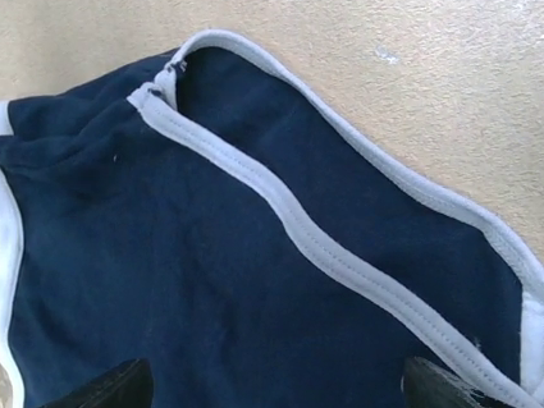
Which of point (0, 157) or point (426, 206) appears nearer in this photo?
point (426, 206)

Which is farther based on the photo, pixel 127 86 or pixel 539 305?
pixel 127 86

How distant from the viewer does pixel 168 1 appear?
189 mm

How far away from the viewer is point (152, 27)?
0.634 feet

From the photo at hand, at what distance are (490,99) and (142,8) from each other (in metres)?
0.121

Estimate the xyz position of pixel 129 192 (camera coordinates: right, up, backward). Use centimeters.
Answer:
(-4.9, 0.4, -19.1)

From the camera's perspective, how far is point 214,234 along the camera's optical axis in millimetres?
176

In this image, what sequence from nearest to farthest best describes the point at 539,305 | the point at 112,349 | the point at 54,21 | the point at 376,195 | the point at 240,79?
the point at 539,305, the point at 376,195, the point at 240,79, the point at 112,349, the point at 54,21

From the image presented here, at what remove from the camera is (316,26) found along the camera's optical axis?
161mm

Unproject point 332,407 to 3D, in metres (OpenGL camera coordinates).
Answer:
(0.017, -0.059, -0.157)

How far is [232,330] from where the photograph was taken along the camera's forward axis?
6.79 inches

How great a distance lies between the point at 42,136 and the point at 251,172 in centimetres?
9.0

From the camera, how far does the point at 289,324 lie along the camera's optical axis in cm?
16.3

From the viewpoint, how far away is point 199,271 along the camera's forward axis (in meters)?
0.178

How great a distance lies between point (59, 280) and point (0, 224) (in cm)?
3.5

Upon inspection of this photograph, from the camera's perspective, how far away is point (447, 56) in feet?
0.470

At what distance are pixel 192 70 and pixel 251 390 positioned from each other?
0.102m

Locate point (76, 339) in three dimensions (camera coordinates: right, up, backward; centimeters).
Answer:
(-7.2, -5.0, -20.4)

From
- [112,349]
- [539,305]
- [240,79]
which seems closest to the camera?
[539,305]

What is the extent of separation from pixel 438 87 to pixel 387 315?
0.202ft

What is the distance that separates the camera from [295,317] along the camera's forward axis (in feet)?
0.531

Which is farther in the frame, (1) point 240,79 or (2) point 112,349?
(2) point 112,349

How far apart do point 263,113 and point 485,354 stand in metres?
0.091
